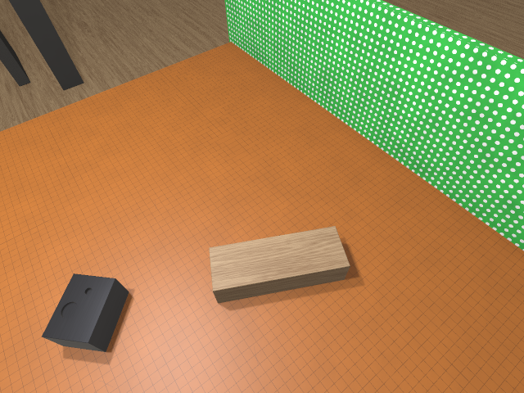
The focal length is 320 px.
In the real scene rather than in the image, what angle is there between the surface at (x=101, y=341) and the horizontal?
90 deg

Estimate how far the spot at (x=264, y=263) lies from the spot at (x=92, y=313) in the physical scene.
28.8 cm

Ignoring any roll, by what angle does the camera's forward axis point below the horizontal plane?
53 deg

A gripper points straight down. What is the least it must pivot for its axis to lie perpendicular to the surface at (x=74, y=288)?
0 deg

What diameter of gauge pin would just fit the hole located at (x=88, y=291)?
1.2 cm

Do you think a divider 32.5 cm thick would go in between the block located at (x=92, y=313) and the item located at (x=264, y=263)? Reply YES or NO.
NO

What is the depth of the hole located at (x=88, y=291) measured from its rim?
0.6 cm

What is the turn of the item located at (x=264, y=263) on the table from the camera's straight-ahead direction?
82 deg

